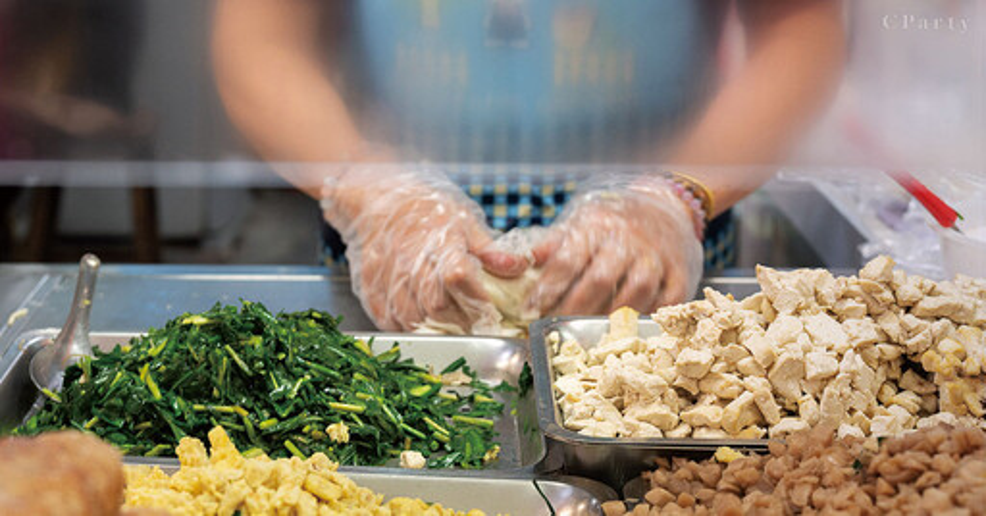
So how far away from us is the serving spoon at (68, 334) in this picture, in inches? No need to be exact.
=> About 44 in
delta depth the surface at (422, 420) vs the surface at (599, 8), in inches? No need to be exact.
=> About 8 in
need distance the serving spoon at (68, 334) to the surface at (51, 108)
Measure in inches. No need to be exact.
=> About 11 in
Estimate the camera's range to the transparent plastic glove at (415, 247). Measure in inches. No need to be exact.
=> About 47 in
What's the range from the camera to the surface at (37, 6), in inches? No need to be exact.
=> About 34 in
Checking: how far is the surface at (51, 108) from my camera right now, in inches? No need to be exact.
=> About 35 in
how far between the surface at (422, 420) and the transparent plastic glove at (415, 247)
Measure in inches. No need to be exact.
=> About 7 in
